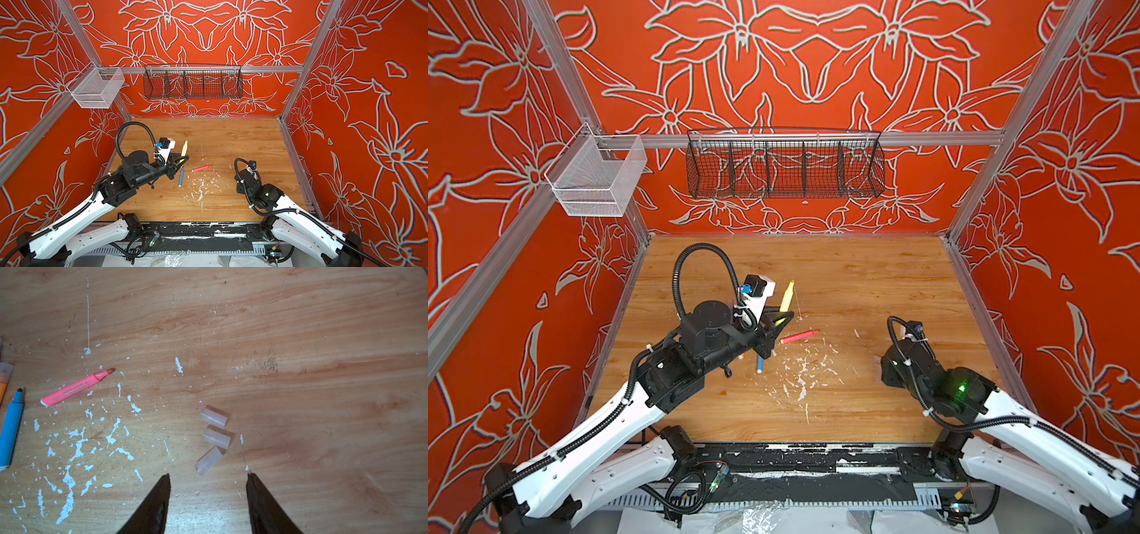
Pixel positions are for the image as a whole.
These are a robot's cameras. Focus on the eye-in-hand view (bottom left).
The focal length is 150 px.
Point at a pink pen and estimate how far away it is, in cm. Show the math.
Position in the image: (76, 387)
Opposite edges: (42, 404), (114, 369)
Apparent size = sqrt((114 - 42)^2 + (404 - 369)^2) = 80 px
True size ≈ 12.5 cm
Depth = focal length * true size / apparent size = 150 * 12.5 / 80 = 23.4 cm
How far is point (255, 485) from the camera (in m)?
0.08
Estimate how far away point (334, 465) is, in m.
0.18
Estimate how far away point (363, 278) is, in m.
0.23
